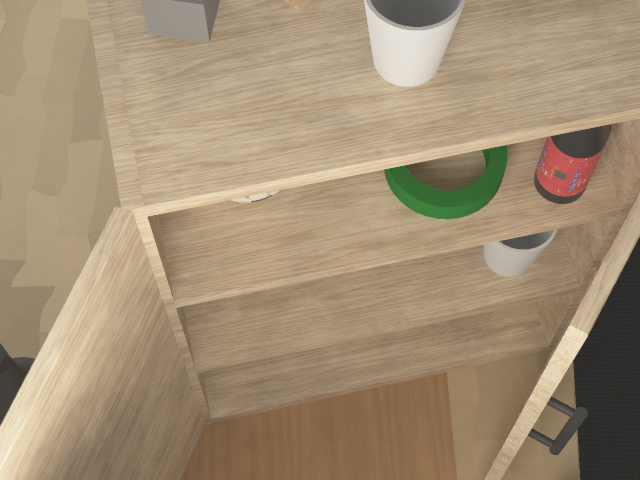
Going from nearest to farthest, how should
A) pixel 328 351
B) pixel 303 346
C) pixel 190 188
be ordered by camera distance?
pixel 190 188 → pixel 303 346 → pixel 328 351

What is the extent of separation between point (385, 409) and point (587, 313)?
57.4 cm

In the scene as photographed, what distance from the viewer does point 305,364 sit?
4.380 feet

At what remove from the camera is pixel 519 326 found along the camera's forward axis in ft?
4.442

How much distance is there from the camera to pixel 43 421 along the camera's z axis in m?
0.787

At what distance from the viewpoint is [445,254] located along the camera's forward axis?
1.196 metres

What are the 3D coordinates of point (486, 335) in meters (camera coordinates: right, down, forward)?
(0.194, 0.111, 1.349)

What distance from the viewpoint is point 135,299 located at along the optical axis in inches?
35.22

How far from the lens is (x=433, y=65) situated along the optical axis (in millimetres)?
837

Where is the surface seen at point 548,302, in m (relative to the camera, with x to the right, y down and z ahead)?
(0.258, 0.071, 1.306)

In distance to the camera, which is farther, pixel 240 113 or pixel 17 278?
pixel 17 278

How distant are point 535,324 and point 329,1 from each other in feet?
1.955

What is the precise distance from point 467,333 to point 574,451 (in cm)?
17.9

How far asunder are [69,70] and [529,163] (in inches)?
28.65

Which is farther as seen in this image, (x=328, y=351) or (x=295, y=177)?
(x=328, y=351)

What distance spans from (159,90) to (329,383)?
558 millimetres

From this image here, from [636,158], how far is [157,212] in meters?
0.402

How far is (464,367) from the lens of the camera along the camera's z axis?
4.417 ft

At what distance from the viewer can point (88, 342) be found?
0.821 meters

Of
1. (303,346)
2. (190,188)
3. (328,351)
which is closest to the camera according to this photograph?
(190,188)

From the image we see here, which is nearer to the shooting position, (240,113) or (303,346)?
(240,113)

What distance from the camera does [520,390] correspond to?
1.340 metres

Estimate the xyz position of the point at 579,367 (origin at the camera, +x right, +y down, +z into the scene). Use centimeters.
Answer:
(51.9, 25.5, 231.4)
